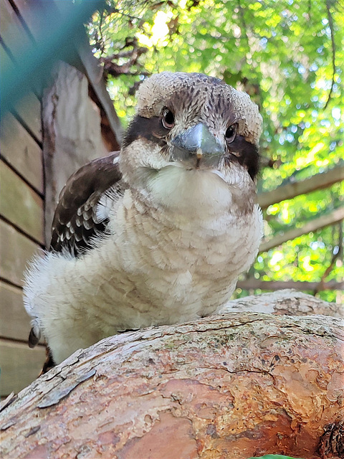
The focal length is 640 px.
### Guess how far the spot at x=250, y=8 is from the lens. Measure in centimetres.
About 47.6 centimetres.

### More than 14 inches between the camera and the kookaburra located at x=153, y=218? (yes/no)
Yes.

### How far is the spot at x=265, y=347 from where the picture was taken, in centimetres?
About 40.1 centimetres.

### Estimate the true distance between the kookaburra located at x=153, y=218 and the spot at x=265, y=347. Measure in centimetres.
About 13.5 centimetres.

